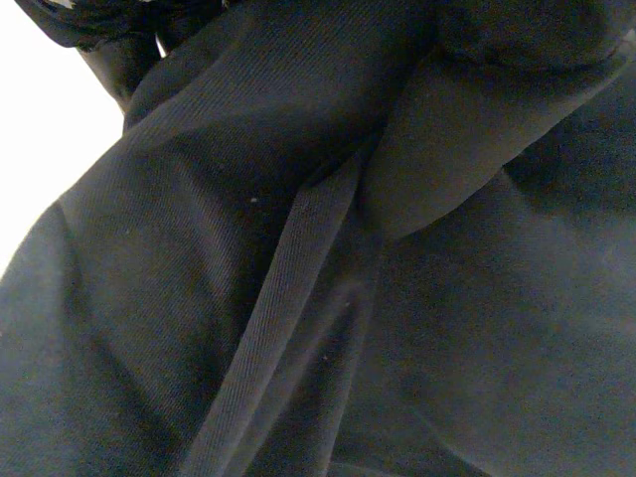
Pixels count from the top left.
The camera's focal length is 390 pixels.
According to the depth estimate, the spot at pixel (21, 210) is 0.487 m from the camera.
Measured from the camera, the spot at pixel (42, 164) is 0.506 m away.
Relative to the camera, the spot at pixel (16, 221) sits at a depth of 0.483 m.
